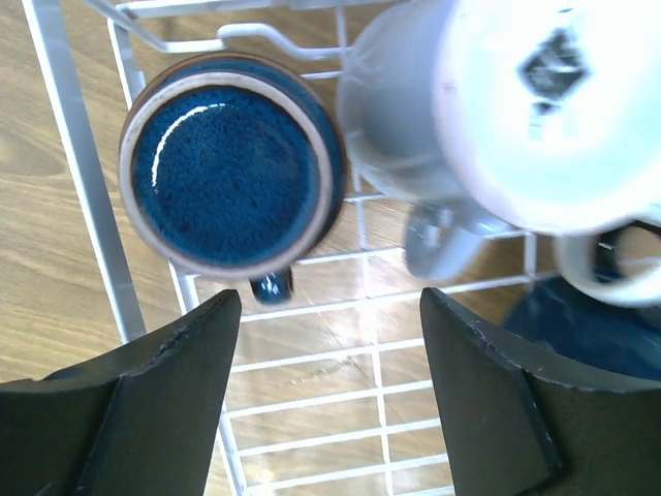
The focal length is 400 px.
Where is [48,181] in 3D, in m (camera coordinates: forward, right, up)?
(0.210, -0.148, 0.034)

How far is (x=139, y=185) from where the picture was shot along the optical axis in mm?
97

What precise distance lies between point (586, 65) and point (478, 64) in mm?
23

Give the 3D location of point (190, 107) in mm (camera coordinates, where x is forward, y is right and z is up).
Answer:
(95, -33, 32)

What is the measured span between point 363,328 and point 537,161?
17.3cm

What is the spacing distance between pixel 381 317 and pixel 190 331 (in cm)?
15.4

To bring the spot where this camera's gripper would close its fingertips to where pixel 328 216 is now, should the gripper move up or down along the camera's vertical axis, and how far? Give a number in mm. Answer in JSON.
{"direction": "up", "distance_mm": 26}

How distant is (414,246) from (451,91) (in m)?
0.07

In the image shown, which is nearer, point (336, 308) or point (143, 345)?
point (143, 345)

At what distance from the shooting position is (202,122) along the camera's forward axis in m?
0.10

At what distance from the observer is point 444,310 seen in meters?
0.12

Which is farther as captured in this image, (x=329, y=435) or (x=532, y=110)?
(x=329, y=435)

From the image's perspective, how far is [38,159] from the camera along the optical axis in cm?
20.7

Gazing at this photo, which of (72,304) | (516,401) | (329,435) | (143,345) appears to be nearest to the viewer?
(516,401)

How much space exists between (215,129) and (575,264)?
0.521 ft

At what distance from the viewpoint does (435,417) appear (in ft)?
0.86

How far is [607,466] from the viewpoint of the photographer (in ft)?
0.18

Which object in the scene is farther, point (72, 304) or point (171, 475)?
point (72, 304)

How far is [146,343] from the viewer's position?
94 mm

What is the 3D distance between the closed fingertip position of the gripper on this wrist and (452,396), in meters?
0.06

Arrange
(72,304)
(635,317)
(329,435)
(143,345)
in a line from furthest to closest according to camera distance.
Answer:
(329,435) > (72,304) > (635,317) > (143,345)

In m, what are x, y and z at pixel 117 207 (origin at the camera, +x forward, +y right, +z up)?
(0.217, -0.115, 0.021)

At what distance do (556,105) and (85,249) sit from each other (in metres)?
0.23

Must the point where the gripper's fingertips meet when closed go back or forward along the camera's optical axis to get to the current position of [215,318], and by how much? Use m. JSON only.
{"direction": "back", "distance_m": 0.028}

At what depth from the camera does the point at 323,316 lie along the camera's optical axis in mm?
239

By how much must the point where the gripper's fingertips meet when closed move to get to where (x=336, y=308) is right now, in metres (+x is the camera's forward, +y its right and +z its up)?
(0.089, 0.005, -0.019)

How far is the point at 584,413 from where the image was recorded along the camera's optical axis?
0.173 feet
